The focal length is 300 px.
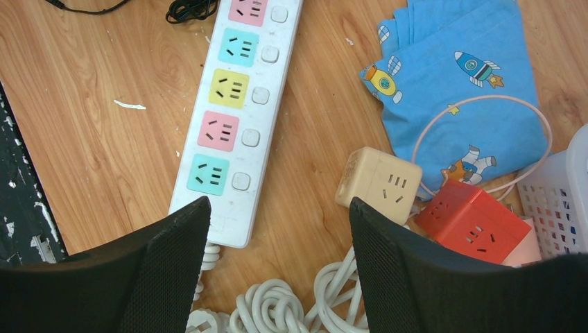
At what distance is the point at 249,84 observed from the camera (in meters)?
0.286

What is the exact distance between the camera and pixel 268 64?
28.8cm

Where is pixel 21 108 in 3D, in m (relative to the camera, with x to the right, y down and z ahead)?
(-0.276, -0.057, 0.302)

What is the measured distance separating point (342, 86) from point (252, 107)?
0.103 m

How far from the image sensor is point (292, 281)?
12.00 inches

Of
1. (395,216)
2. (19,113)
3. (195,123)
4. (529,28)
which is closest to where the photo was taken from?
(395,216)

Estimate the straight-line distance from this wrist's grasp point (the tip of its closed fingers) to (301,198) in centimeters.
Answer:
16.4

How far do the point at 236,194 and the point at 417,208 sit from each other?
0.189m

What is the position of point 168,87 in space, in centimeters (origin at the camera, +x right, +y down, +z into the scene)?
(-12.9, -8.1, 31.2)

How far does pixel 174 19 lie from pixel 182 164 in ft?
0.499

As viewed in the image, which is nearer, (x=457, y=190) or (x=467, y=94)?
(x=457, y=190)

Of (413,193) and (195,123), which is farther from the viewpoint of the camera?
(195,123)

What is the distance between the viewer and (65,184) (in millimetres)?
300

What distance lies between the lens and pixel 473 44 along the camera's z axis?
1.019ft

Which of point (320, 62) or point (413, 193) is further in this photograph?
point (320, 62)

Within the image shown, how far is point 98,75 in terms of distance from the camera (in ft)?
1.013

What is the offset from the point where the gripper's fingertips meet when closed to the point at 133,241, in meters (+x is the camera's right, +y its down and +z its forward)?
(-0.042, 0.003, -0.059)

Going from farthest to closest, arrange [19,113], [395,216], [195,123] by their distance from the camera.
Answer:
[19,113] > [195,123] > [395,216]

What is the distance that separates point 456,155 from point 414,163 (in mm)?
46

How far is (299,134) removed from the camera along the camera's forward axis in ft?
1.034

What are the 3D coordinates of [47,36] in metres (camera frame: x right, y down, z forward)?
(-0.254, -0.134, 0.309)

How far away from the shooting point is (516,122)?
0.979 ft

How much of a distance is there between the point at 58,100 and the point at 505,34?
465mm

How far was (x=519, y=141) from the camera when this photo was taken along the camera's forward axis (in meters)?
0.297

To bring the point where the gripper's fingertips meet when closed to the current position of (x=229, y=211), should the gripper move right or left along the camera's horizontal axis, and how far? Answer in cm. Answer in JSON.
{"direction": "left", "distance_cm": 5.1}

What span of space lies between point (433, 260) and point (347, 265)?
214 mm

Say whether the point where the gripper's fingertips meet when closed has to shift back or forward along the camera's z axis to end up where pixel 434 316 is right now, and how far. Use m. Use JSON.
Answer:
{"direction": "back", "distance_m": 0.088}
